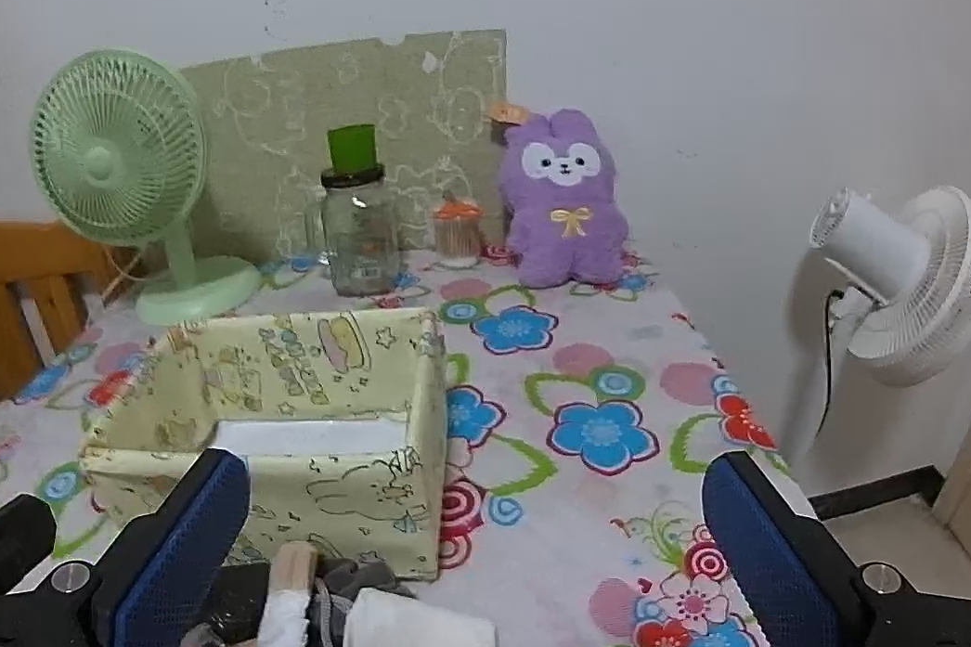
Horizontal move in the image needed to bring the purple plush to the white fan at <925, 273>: right.
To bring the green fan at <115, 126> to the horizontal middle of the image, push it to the right.
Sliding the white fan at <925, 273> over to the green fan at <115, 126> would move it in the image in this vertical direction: up.
